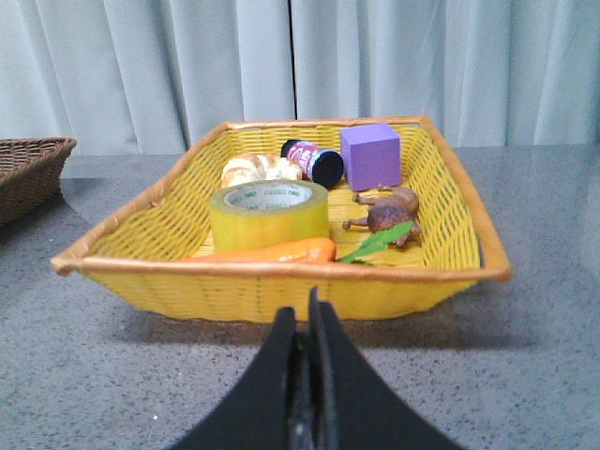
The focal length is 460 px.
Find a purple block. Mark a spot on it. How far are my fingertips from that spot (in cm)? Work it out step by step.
Where the fingertips would meet: pixel (308, 340), depth: about 11.7 cm
Purple block: pixel (369, 152), depth: about 52.9 cm
Ahead = object depth - fingertip depth = 52.9 - 11.7 = 41.2 cm
Right of the fingertips: about 8.1 cm
Down from the fingertips: about -10.3 cm
Distance = sqrt(ahead^2 + right^2 + down^2) = sqrt(41.2^2 + 8.1^2 + (-10.3)^2) = 43.2 cm
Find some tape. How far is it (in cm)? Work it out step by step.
Pixel: (257, 215)
Opposite edges: (211, 219), (327, 207)
Apparent size = sqrt((327 - 211)^2 + (219 - 207)^2) = 117 px
Physical size: about 10.0 cm
Depth = focal length * physical size / apparent size = 460 * 10.0 / 117 = 39.3 cm
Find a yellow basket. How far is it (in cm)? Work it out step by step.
Pixel: (115, 244)
Opposite edges: (93, 228), (487, 214)
Apparent size = sqrt((487 - 93)^2 + (228 - 214)^2) = 394 px
Physical size: about 28.9 cm
Depth = focal length * physical size / apparent size = 460 * 28.9 / 394 = 33.7 cm
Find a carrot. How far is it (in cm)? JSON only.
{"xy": [313, 248], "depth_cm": 34.0}
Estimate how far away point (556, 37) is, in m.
0.654
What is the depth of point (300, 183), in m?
0.454
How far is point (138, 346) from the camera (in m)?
0.327
